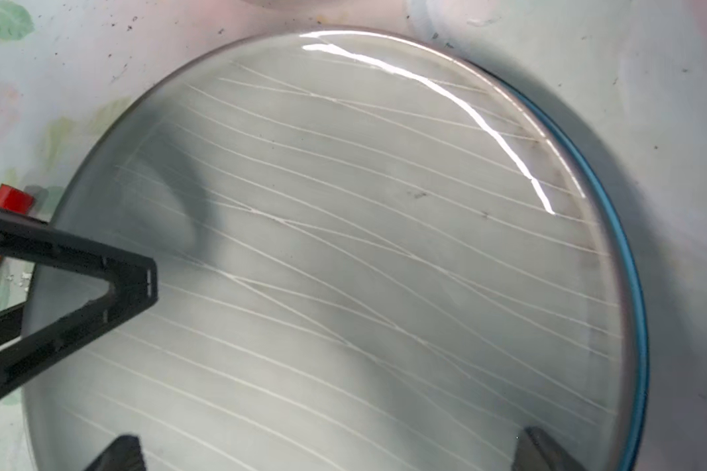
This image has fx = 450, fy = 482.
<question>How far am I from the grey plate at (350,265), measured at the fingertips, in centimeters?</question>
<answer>10 cm</answer>
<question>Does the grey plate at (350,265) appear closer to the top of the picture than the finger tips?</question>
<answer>yes</answer>
